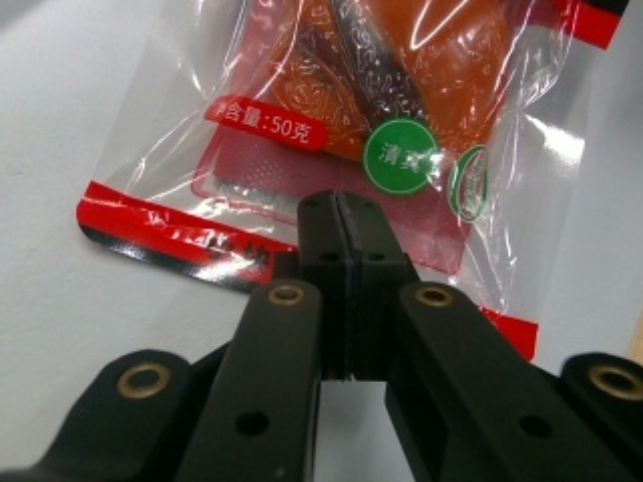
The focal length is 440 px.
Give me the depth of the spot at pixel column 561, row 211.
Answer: 13.2 centimeters
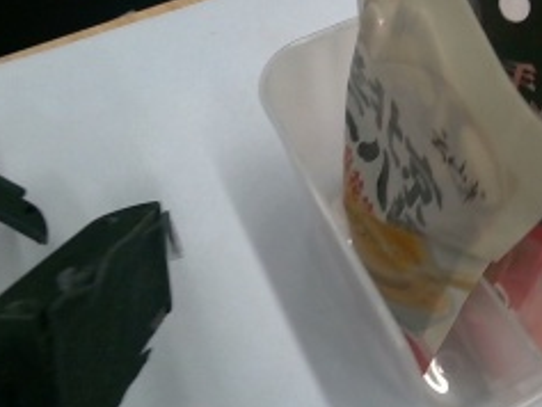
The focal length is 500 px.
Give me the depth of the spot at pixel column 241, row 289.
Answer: 24.1 centimeters
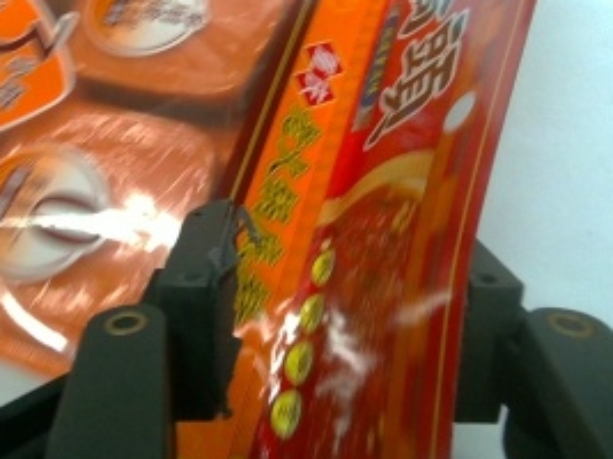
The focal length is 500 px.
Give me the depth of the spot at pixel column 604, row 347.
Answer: 6.8 centimeters
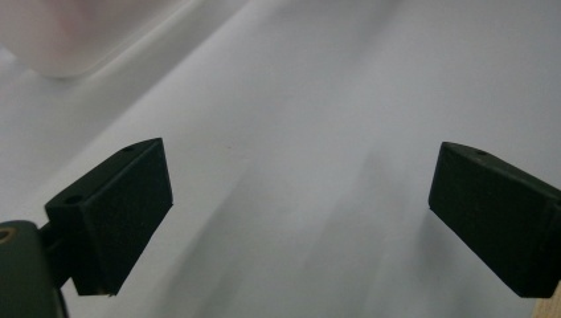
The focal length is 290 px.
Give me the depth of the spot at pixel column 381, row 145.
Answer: 13.6 centimeters
